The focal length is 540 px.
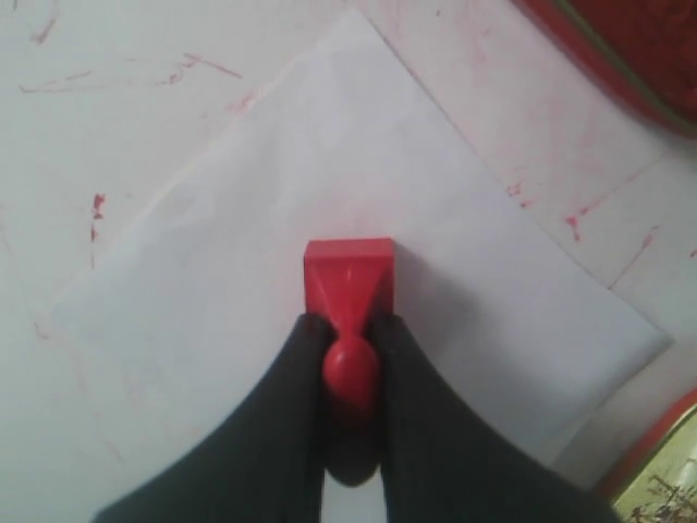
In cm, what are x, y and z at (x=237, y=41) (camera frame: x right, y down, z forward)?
(-2.5, -4.5, 12.5)

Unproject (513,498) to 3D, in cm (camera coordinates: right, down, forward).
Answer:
(1.8, 2.8, 5.8)

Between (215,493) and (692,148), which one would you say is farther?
(692,148)

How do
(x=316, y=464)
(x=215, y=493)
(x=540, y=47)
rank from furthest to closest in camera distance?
(x=540, y=47) > (x=316, y=464) > (x=215, y=493)

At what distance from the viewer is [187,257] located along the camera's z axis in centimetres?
13.6

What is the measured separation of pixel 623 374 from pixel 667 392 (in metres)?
0.013

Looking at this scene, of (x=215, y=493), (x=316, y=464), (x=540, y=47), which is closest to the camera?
(x=215, y=493)

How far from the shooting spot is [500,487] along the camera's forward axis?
6.1 cm

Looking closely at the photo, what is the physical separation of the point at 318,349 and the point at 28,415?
89mm

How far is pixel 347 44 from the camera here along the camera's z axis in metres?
0.124

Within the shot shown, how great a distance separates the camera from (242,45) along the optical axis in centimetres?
12.5

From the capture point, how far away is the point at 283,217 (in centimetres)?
13.3

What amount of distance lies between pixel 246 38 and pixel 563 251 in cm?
9.2

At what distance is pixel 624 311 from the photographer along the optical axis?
136mm

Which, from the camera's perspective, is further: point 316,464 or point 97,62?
point 97,62

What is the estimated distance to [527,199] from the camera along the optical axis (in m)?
0.131

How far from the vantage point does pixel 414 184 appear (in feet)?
0.429

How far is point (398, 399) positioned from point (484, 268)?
58mm

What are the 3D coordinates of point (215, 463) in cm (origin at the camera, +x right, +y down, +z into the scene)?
(-1.8, 3.0, 7.3)

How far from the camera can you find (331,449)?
0.101 metres

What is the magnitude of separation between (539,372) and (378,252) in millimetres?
58

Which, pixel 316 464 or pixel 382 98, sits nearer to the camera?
pixel 316 464

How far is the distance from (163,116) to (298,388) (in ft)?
0.245
